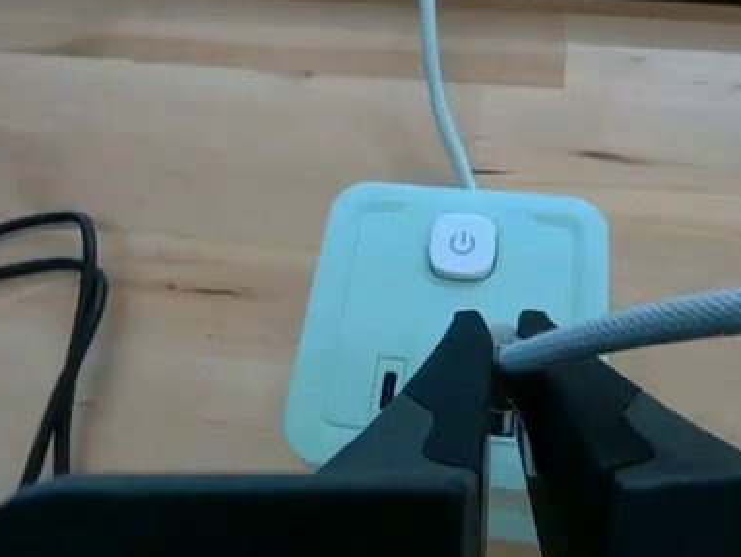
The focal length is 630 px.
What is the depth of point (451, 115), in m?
0.248
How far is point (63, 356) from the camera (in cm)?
22.7
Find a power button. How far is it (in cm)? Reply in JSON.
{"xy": [464, 231], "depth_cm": 14.2}
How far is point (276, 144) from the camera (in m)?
0.262
